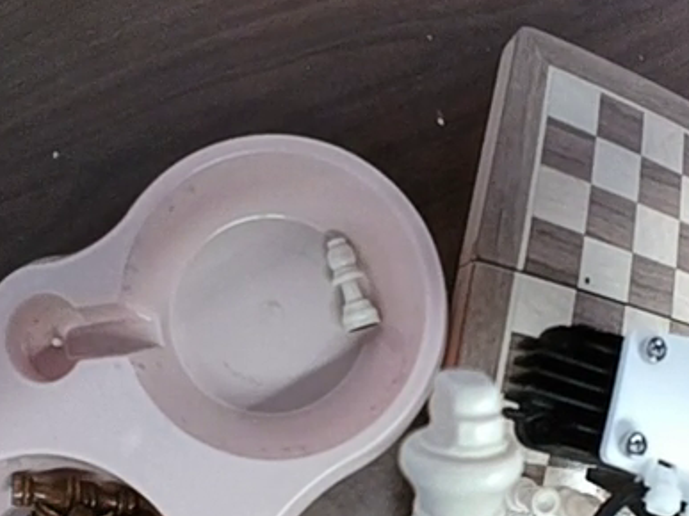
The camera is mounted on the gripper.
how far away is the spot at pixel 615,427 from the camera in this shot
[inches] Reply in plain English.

The spot at pixel 615,427 lies at roughly 5.0 inches from the camera.

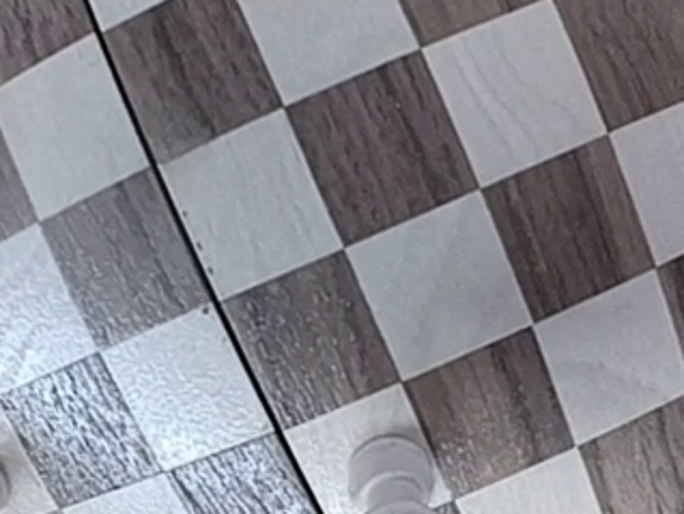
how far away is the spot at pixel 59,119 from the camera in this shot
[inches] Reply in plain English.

The spot at pixel 59,119 lies at roughly 5.7 inches from the camera.

